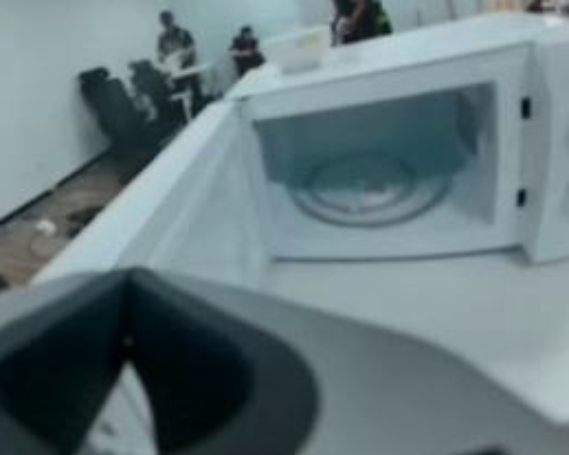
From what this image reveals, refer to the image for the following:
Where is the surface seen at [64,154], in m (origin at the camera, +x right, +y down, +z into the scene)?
(-2.263, -0.659, 2.929)

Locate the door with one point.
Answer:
[172,181]

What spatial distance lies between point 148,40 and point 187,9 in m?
0.954

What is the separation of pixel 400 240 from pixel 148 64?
11.672 feet

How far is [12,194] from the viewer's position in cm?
234.5

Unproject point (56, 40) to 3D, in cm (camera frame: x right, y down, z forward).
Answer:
(-236.8, -195.9, 257.8)

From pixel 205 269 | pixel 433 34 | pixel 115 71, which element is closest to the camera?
pixel 205 269

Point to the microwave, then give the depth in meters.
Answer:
[425,148], 0.605 meters

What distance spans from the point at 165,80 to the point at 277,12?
96.32 inches

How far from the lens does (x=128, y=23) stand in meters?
3.786

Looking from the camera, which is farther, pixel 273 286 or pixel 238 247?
pixel 273 286

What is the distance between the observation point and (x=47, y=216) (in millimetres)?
2375

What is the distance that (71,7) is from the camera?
2718 mm

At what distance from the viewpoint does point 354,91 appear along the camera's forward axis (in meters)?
0.365

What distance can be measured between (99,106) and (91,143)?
740mm

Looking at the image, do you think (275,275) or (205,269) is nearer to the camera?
(205,269)

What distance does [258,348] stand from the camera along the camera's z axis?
0.236 feet

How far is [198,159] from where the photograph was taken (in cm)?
30.8

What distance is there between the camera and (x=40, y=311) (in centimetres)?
6.7
